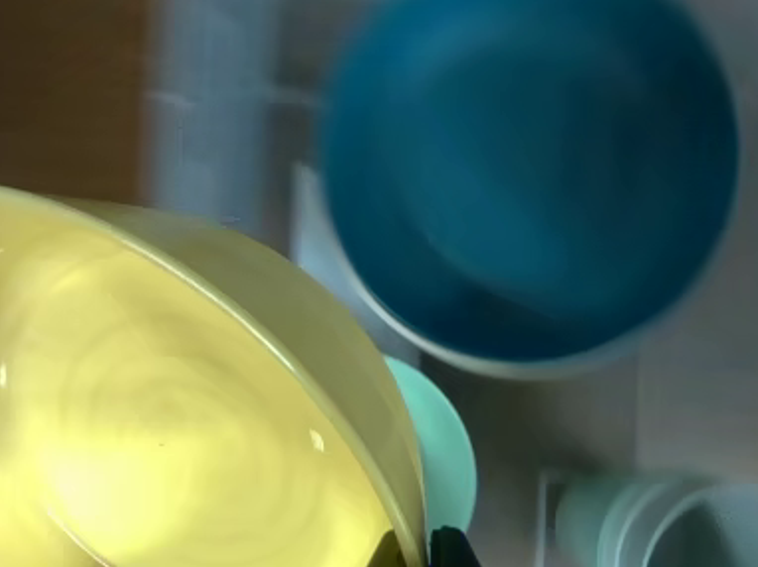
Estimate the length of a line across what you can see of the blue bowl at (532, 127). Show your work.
Actual span: about 20.6 cm
Edges: (324, 171), (735, 171)
Apparent span = 735 - 324 = 411 px
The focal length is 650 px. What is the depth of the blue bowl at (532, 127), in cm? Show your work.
Distance = focal length * actual span / apparent span = 650 * 20.6 / 411 = 32.6 cm
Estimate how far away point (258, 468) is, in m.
0.133
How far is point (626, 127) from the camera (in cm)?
34.4
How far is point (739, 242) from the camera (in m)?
0.402
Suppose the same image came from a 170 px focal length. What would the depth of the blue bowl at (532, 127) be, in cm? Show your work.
Distance = focal length * actual span / apparent span = 170 * 20.6 / 411 = 8.5 cm
